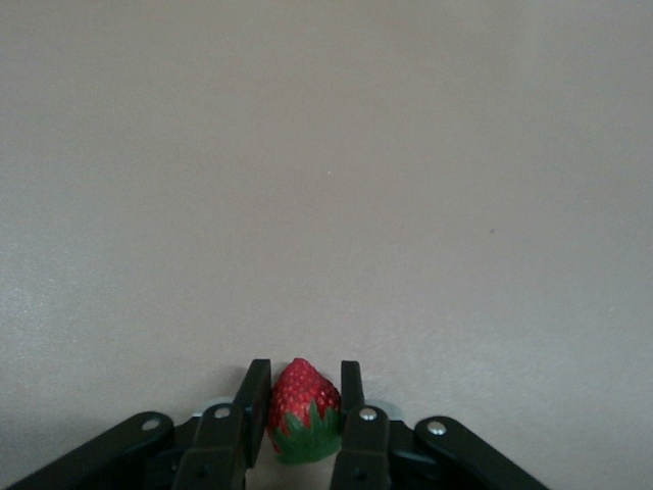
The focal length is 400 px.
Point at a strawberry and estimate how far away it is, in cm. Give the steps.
Pixel: (304, 403)
Edge pixels: (304, 359), (304, 461)
Size in the image = 461 - 359 = 102 px
Real size ≈ 3.6 cm
Depth = focal length × real size / size in the image = 400 × 3.6 / 102 = 14.1 cm
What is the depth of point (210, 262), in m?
0.180
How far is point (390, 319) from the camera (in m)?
0.186
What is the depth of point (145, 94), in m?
0.208
